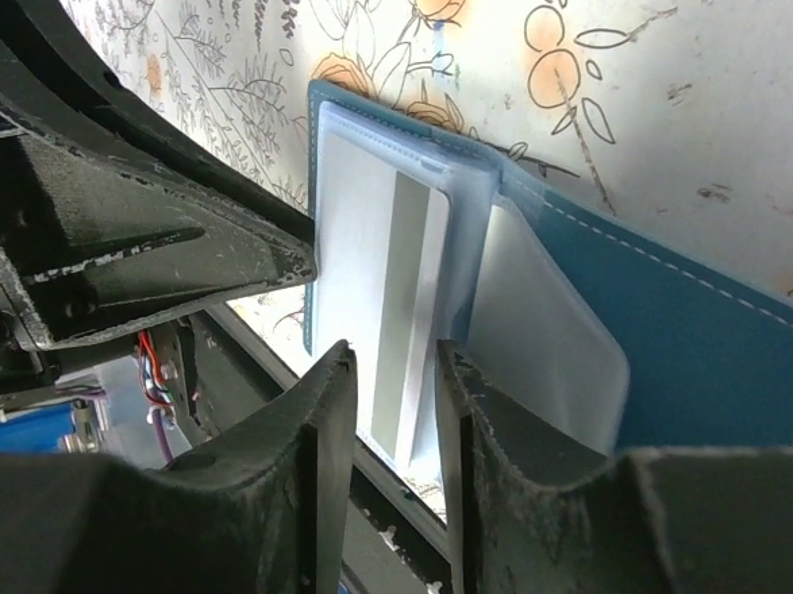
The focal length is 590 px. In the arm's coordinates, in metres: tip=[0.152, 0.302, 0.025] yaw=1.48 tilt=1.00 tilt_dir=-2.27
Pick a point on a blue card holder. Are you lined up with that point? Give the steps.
Blue card holder: at (753, 367)
Where the gripper would land if it went straight down: (415, 345)
Gap right in the image ≈ 0.074 m
Gap up in the image ≈ 0.023 m (measured in the arm's xy plane; from this camera angle, the point appears below the landing spot)
Image right, in the arm's axes = (cos(yaw), sin(yaw)) = (cos(1.48), sin(1.48)) = (0.091, 0.996)
Image up, in the arm's axes = (-sin(yaw), cos(yaw)) = (-0.996, 0.091)
Move = gap right · image right + gap up · image up = 0.074 · (0.091, 0.996) + 0.023 · (-0.996, 0.091) = (-0.016, 0.076) m
New position = tip + move = (0.152, 0.302) + (-0.016, 0.076) = (0.136, 0.378) m
Distance to move = √((-0.016)² + 0.076²) = 0.078 m
Lined up (within 0.02 m)? 0.078 ≥ 0.02, so no
